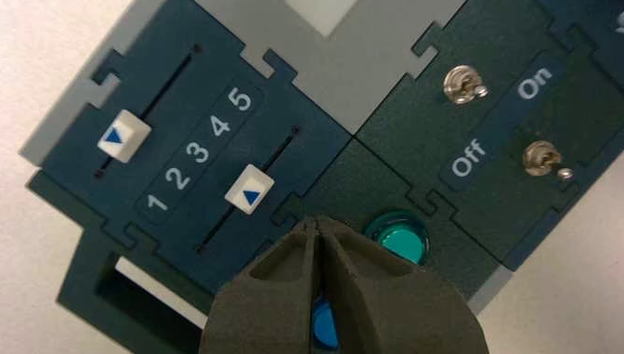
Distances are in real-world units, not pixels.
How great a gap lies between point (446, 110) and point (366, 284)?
4.90 inches

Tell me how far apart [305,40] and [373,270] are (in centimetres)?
11.6

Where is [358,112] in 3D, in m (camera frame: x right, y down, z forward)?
(0.021, -0.029, 0.183)

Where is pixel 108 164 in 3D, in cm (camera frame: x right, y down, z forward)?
(-9.0, -0.5, 17.2)

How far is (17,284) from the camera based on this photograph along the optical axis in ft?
0.86

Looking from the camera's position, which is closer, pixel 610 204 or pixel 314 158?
pixel 314 158

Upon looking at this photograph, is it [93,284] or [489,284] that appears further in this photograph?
[489,284]

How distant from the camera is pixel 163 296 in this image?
21.6cm

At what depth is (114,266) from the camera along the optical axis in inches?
7.57

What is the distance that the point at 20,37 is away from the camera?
0.23m

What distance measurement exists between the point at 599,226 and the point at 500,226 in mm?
121

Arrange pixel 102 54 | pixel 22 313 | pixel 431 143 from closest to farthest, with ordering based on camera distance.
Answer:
1. pixel 102 54
2. pixel 431 143
3. pixel 22 313

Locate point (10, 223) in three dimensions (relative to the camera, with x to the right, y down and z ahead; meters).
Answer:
(-0.199, 0.031, 0.254)

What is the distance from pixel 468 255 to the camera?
7.96 inches

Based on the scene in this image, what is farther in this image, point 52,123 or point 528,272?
point 528,272

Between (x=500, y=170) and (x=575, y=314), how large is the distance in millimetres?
156

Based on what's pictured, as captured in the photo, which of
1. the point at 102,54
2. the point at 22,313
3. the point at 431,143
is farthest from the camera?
the point at 22,313

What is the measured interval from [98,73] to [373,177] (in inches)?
5.10

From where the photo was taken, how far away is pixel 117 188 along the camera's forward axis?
175 mm

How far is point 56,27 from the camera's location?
237mm

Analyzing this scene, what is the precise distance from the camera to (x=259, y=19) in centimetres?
17.0

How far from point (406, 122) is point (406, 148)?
0.039 ft

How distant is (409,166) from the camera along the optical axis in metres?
0.19
